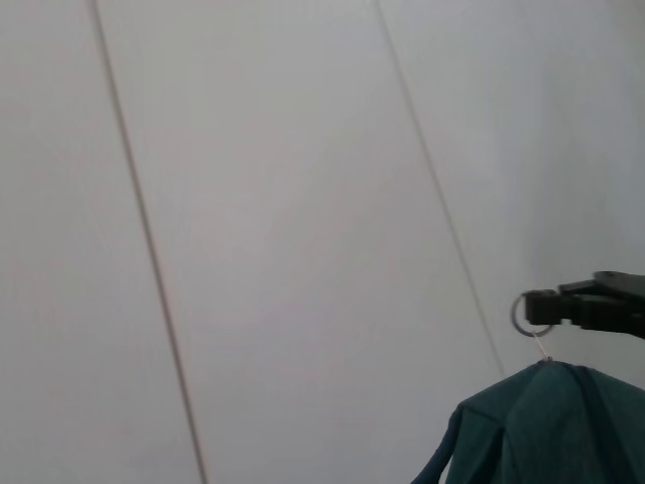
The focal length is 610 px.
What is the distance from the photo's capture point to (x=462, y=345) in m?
0.62

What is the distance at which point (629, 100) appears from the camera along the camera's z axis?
3.452ft

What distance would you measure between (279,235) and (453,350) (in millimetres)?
217

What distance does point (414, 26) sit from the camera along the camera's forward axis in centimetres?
76.4

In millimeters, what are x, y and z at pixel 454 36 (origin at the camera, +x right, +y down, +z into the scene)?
(180, -271, 806)

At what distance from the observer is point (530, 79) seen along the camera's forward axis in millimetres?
883

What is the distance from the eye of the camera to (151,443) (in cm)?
42.2

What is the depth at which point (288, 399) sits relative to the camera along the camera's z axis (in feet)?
1.61

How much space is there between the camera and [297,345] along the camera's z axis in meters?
0.51

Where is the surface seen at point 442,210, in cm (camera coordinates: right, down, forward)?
(14.0, -3.8, 67.9)

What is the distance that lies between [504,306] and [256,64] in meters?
0.37

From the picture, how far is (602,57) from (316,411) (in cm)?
85.4

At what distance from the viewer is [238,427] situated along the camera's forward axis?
461 mm

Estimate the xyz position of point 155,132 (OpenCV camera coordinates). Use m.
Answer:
(-0.131, -0.092, 0.505)

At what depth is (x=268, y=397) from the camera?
1.585 ft

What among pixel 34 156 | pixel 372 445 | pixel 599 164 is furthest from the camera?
pixel 599 164

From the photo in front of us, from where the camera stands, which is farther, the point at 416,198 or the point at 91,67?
the point at 416,198

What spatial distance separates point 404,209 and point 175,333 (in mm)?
291

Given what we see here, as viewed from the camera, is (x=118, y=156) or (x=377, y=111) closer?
(x=118, y=156)

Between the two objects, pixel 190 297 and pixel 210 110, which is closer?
pixel 190 297

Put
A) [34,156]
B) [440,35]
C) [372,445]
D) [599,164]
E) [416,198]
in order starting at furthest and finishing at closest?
[599,164] > [440,35] > [416,198] > [372,445] > [34,156]

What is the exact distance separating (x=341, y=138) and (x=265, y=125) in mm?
89

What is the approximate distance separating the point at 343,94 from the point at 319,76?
0.103 feet
